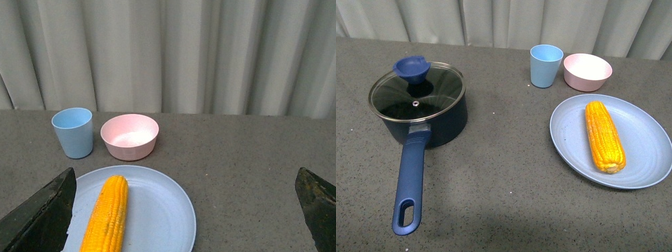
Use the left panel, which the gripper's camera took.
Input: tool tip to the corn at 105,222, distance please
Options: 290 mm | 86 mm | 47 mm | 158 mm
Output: 290 mm
